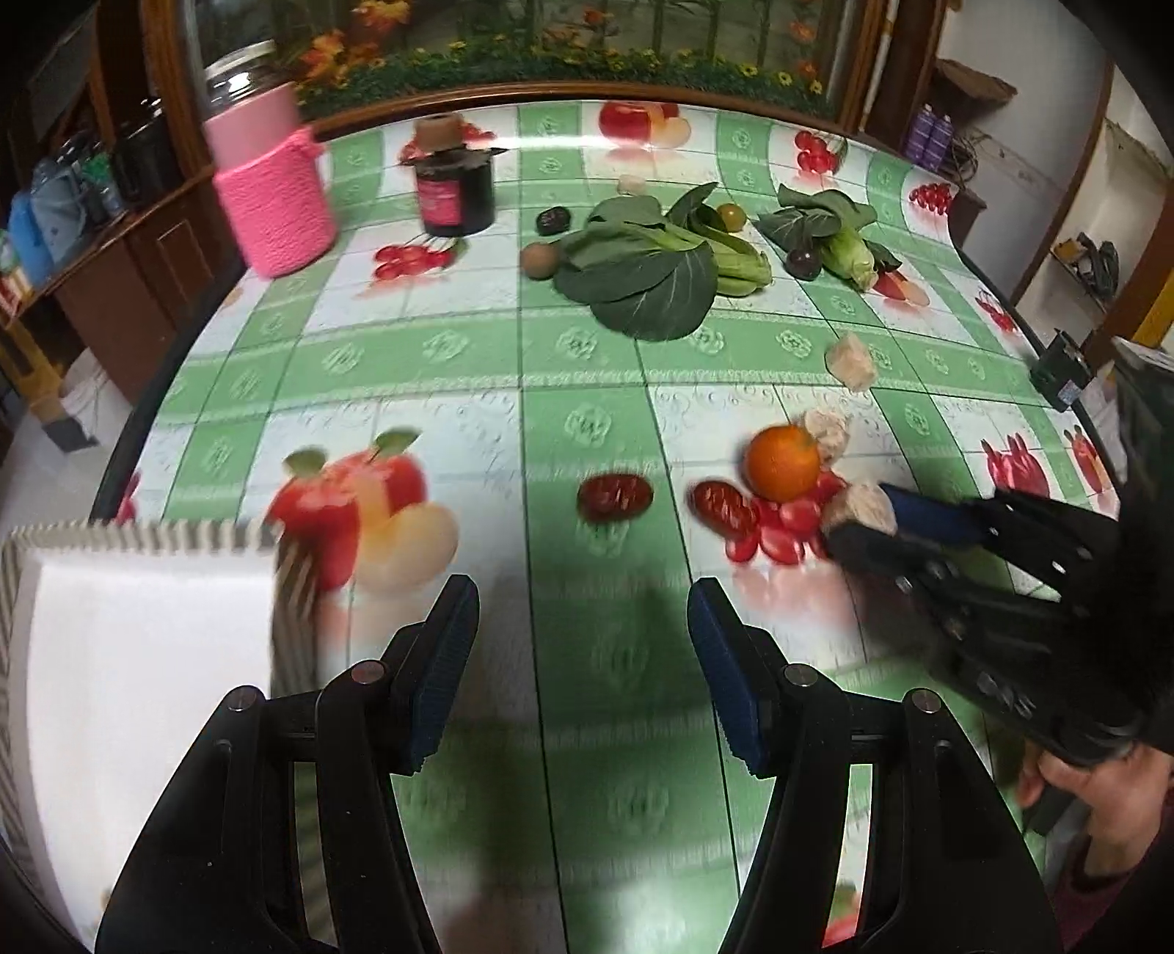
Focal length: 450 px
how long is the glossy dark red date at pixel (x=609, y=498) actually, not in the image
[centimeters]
Roughly 2.8 centimeters at its longest.
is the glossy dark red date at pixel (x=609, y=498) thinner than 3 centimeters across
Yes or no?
yes
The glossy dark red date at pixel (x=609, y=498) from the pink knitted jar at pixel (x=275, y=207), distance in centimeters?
About 29.7 centimeters.
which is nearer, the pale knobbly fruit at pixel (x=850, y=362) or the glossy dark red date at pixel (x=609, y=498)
The glossy dark red date is in front.
